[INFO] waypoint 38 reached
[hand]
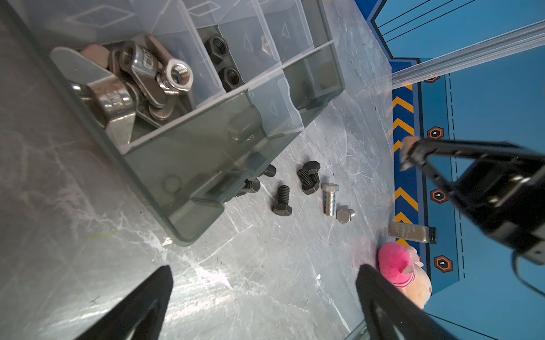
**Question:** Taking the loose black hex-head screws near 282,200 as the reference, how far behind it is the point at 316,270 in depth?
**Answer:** 67 mm

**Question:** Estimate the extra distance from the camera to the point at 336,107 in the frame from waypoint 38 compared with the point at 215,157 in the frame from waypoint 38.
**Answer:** 196 mm

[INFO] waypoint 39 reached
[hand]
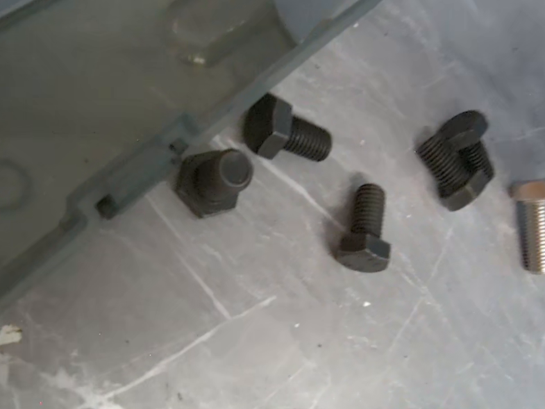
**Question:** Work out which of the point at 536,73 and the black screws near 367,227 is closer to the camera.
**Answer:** the black screws near 367,227

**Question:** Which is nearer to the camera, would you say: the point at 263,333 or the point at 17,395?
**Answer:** the point at 17,395

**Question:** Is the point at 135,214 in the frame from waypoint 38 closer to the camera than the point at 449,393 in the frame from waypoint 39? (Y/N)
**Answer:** Y

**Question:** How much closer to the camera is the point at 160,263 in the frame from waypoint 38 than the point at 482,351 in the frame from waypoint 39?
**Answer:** 81 mm

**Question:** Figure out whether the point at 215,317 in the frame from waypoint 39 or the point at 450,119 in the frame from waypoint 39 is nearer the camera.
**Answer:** the point at 215,317 in the frame from waypoint 39

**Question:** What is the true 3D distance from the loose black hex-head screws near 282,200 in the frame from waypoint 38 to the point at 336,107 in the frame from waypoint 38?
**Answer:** 237 mm

